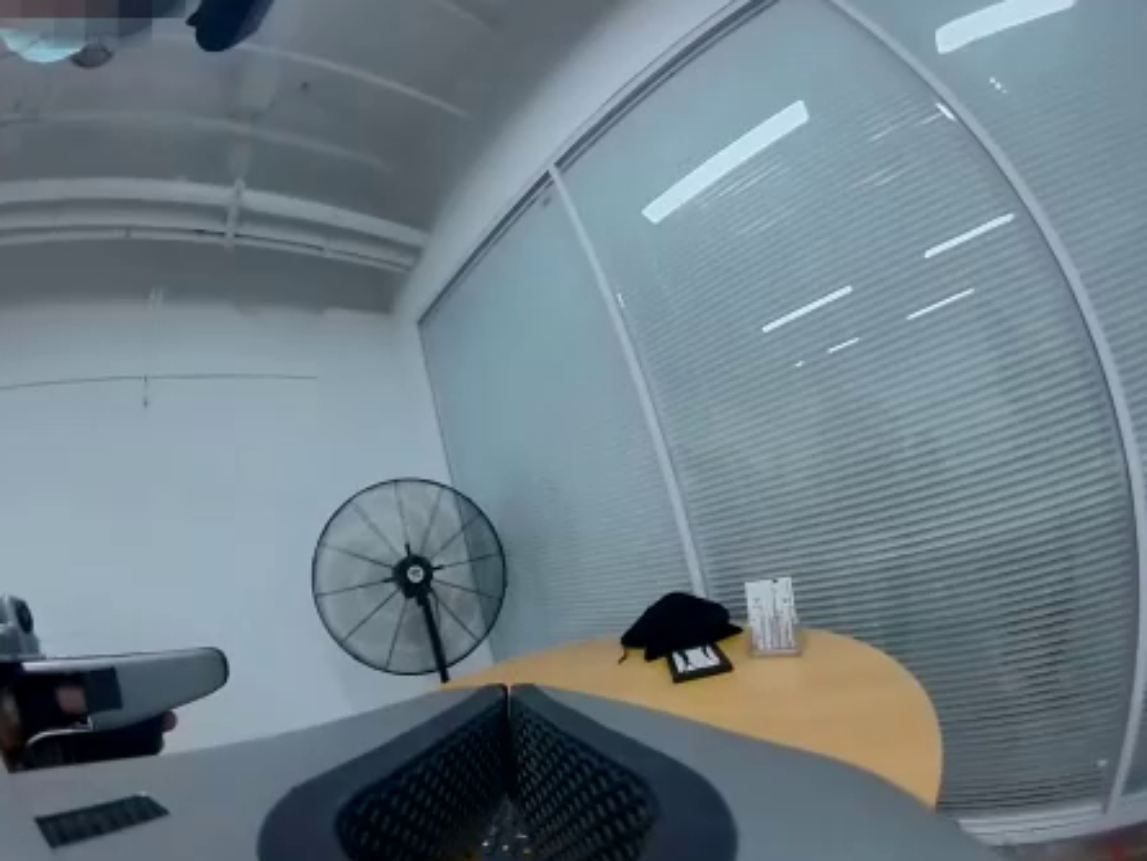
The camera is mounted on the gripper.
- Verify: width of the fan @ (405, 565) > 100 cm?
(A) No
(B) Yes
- A
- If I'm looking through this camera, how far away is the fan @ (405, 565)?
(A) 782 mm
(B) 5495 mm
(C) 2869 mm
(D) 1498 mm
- D
